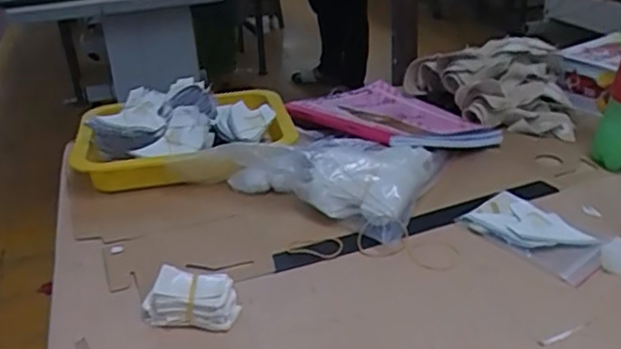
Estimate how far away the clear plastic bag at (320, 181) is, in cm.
64.9
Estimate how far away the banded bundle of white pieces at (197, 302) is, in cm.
51.0
